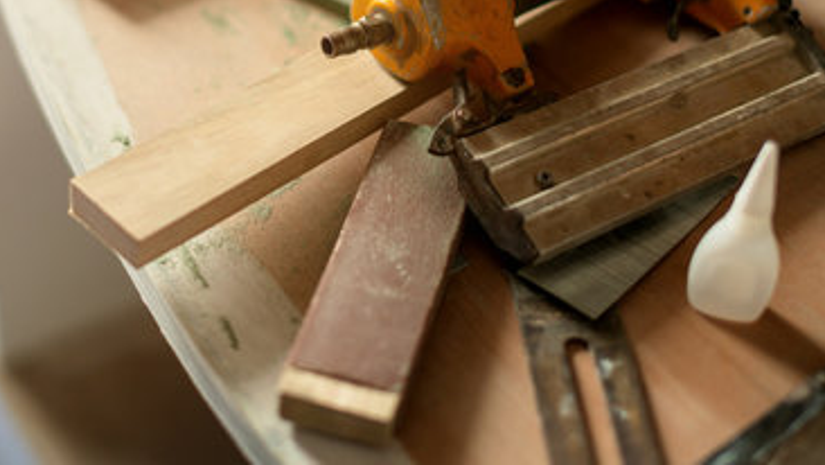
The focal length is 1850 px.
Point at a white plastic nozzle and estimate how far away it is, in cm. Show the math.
Location: (740, 249)
Endpoints: (717, 317), (774, 143)
Size in pixels = √((774 - 717)² + (317 - 143)²) = 183 px
Actual size ≈ 8.1 cm
Depth = focal length × actual size / size in pixels = 1850 × 8.1 / 183 = 81.9 cm
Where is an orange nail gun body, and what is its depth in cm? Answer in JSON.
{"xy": [625, 118], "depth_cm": 89.7}
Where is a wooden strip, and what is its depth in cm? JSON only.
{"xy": [255, 145], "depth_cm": 88.5}
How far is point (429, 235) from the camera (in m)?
0.85
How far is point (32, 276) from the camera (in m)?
1.56
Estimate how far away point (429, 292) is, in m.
0.83
